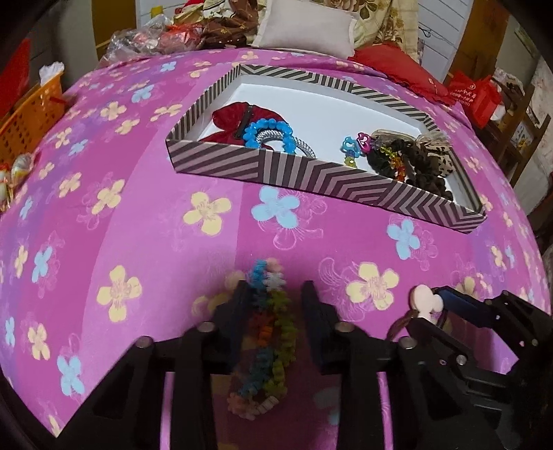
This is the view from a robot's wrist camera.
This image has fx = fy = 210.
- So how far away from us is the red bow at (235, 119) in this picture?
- 19.6cm.
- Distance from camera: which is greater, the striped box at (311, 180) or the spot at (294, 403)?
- The striped box at (311, 180).
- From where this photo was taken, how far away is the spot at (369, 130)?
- 24.2cm.
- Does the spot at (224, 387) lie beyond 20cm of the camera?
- No.
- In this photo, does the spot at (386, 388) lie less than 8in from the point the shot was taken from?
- Yes.
